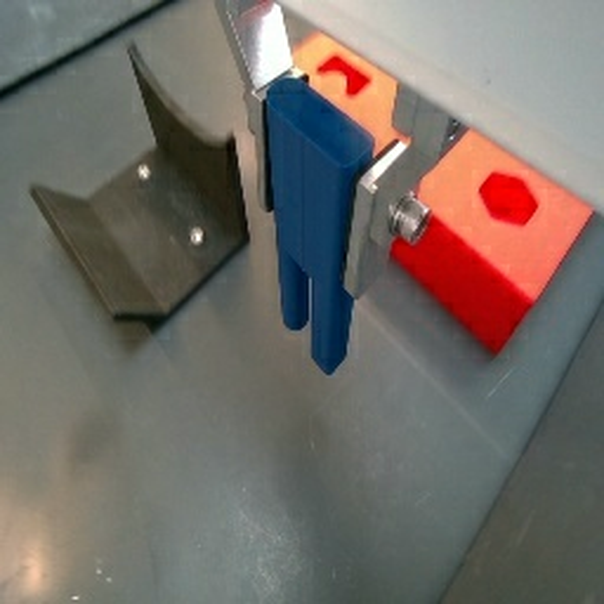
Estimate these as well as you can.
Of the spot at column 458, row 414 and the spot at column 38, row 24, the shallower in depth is the spot at column 458, row 414.
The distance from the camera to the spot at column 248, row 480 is 21.4 centimeters.
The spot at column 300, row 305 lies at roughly 17.9 centimeters from the camera.
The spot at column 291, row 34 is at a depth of 40.8 centimeters.
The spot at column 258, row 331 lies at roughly 25.4 centimeters from the camera.
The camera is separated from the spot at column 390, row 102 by 27.5 centimeters.
